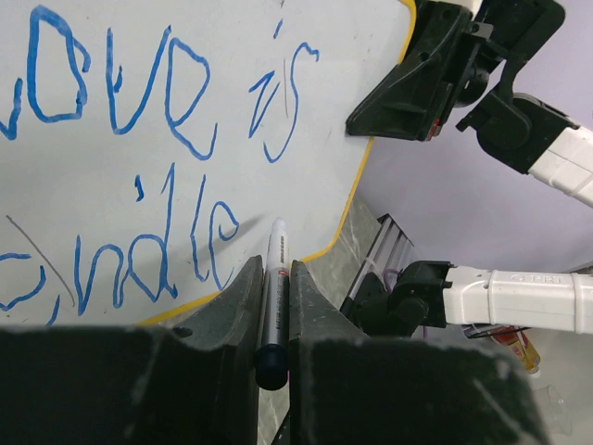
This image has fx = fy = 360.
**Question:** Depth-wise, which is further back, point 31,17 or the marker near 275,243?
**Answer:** The marker near 275,243.

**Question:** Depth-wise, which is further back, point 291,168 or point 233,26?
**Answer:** Point 291,168.

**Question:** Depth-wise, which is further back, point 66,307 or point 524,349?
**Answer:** Point 524,349.

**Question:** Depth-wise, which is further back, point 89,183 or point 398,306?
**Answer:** Point 398,306.

